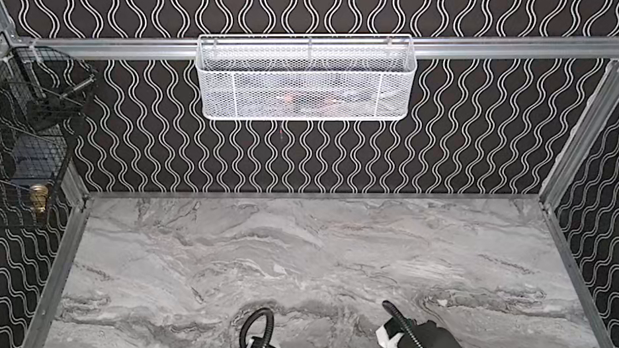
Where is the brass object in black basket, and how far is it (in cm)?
(36, 196), 82.8 cm
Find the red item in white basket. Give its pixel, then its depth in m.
(289, 98), 0.973 m
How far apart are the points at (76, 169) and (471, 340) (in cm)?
97.8
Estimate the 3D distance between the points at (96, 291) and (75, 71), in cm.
45.3
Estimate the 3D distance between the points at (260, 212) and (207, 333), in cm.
34.2
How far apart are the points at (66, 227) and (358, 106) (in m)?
0.78
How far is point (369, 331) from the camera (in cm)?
99.0
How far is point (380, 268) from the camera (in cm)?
109.2
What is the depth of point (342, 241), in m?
1.14
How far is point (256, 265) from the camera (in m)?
1.09
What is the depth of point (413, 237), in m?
1.15
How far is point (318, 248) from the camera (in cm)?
111.9
